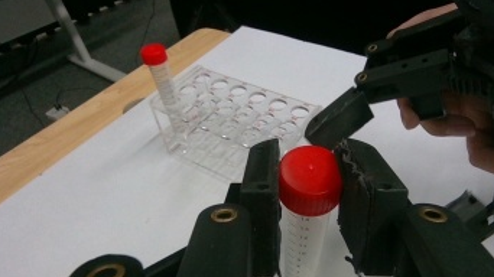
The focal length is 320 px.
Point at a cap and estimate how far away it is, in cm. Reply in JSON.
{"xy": [308, 176], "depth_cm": 8.4}
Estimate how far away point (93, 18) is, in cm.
205.8
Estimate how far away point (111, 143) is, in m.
0.376
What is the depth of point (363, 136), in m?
0.377
